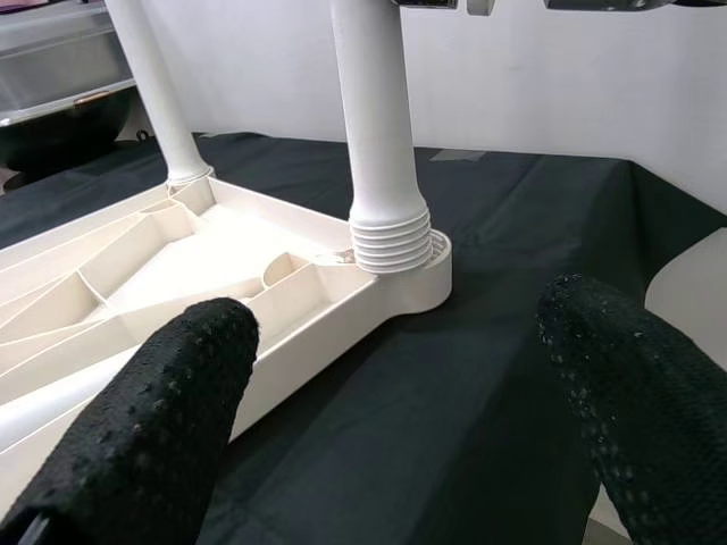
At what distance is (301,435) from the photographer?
0.235 metres

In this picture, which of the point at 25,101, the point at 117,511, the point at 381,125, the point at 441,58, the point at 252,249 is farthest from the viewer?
the point at 25,101

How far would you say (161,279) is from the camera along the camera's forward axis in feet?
1.292

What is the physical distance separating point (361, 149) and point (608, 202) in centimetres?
25.5

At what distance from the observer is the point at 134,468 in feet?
0.189

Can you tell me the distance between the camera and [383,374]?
26.1 centimetres

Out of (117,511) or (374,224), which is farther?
(374,224)

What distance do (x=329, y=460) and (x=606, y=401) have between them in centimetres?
17.0

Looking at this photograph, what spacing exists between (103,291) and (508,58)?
1.451ft

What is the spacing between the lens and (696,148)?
1.363 feet

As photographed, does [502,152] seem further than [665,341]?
Yes

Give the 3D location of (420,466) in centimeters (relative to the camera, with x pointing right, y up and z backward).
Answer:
(2.4, -8.9, -21.1)

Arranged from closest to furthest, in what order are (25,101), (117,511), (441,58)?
(117,511)
(441,58)
(25,101)

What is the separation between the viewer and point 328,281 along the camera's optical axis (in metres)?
0.311

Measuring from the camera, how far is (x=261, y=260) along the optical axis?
1.279 feet

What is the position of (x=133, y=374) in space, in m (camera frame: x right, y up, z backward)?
(-0.034, -0.015, -0.068)

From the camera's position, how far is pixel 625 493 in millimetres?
72

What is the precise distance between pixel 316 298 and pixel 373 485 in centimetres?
13.8

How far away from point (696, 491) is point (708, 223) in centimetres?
46.5

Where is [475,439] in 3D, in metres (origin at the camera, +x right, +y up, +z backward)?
(0.052, -0.082, -0.223)

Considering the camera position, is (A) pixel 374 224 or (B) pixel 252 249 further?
(B) pixel 252 249

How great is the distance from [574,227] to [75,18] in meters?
0.903

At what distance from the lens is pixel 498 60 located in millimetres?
482
